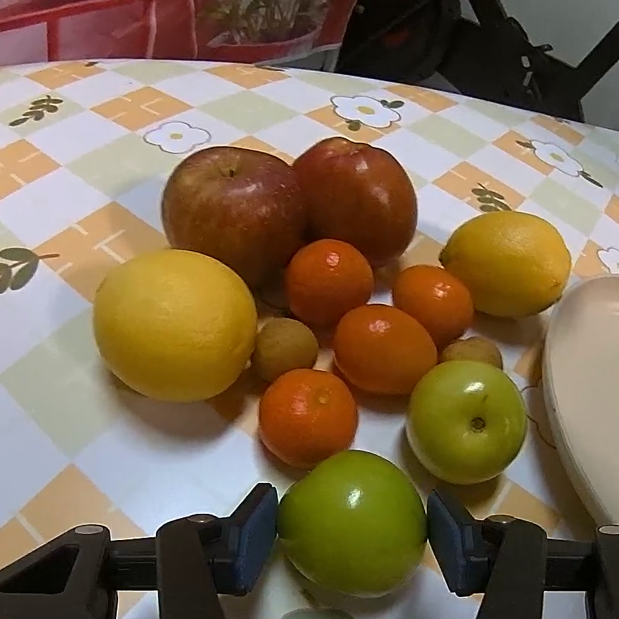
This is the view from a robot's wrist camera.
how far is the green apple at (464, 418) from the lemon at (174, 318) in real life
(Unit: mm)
106 millimetres
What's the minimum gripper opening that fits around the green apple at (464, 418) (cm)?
4.5 centimetres
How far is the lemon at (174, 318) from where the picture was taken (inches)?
6.4 inches
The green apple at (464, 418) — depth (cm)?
17.9 centimetres
